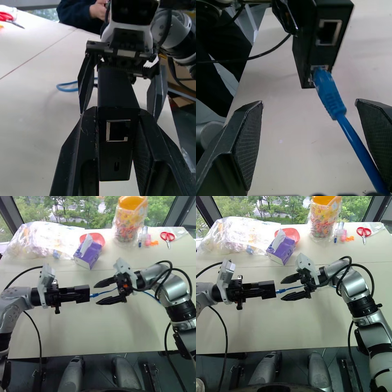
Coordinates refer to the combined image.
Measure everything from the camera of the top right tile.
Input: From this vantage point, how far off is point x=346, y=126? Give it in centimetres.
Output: Roughly 8.1 cm
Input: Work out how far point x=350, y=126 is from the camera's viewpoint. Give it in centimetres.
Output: Roughly 8.1 cm
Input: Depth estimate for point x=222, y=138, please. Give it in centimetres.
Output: Roughly 6.3 cm
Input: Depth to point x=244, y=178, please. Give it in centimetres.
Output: Roughly 6.5 cm
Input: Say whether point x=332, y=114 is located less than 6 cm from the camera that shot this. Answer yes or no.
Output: No
